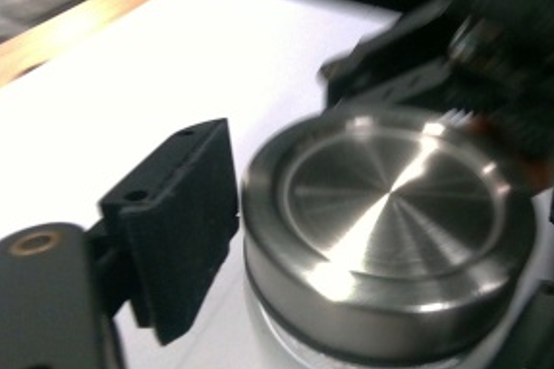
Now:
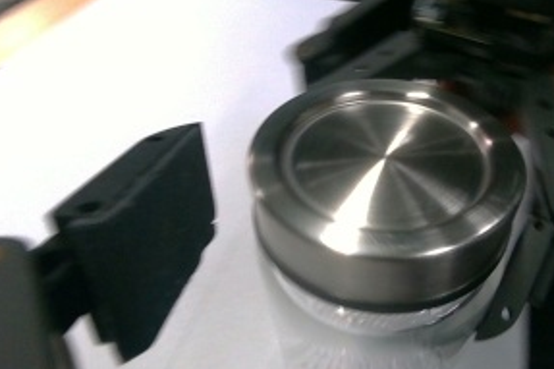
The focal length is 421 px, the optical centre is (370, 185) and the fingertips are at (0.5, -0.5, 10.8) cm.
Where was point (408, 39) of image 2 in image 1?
[439, 69]
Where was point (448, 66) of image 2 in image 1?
[479, 101]
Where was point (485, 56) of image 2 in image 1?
[519, 94]
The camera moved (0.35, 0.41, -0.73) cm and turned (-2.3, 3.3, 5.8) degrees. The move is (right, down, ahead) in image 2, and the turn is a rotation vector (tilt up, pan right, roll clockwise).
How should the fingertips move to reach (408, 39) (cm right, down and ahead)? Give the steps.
Match in image 1: (439, 69)
Lens distortion: small
With the camera's turn undone = (439, 69) rotated by (2.3, -3.3, -5.8) degrees = (402, 46)
Disparity in y = 46 - 39 = 7 px, too small to triangulate
Depth ~ 15.2 cm
Right of the camera = (x - centre x) * depth / focal length = (408 - 370) * 15.2 / 421 = 1.4 cm
Down from the camera = (y - centre y) * depth / focal length = (39 - 185) * 15.2 / 421 = -5.3 cm
Offset = (right, down, depth) - fingertips = (1.4, -5.3, 15.2) - (0.5, -0.5, 10.8) = (0.9, -4.8, 4.4) cm
Between the fingers? no
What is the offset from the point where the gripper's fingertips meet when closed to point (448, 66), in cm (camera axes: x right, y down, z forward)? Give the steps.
Match in image 1: (479, 101)
Lens distortion: small
With the camera's turn undone = (479, 101) rotated by (2.3, -3.3, -5.8) degrees = (445, 75)
Disparity in y = 75 - 66 = 9 px, too small to triangulate
Depth ~ 15.1 cm
Right of the camera = (x - centre x) * depth / focal length = (448 - 370) * 15.1 / 421 = 2.8 cm
Down from the camera = (y - centre y) * depth / focal length = (66 - 185) * 15.1 / 421 = -4.3 cm
Offset = (right, down, depth) - fingertips = (2.8, -4.3, 15.1) - (0.5, -0.5, 10.8) = (2.3, -3.8, 4.3) cm
Between the fingers? no
